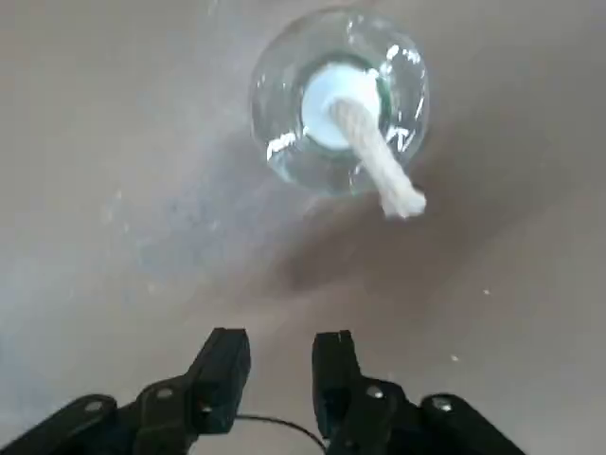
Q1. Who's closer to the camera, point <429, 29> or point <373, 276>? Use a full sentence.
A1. Between point <429, 29> and point <373, 276>, the one closer to the camera is point <429, 29>.

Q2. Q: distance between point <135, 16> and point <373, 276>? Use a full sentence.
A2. Measured in 3D, the distance from point <135, 16> to point <373, 276> is 19.3 cm.

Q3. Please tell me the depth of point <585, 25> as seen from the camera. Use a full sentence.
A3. Point <585, 25> sits 17.7 cm from the camera.

